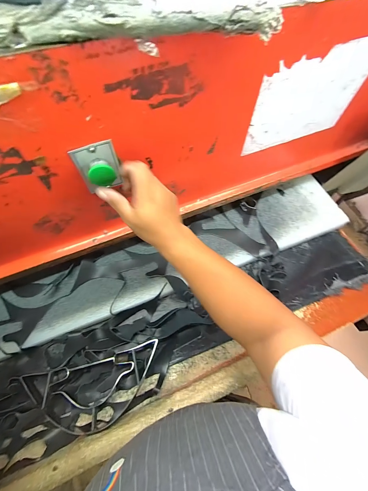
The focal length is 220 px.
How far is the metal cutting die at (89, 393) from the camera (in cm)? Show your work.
Endpoints: (19, 379), (158, 340)
Real span ≈ 27.7 cm
Apparent span = √((158 − 19)² + (379 − 340)²) = 144 px
Distance = focal length × real span ÷ apparent span = 220 × 27.7 ÷ 144 = 42.3 cm
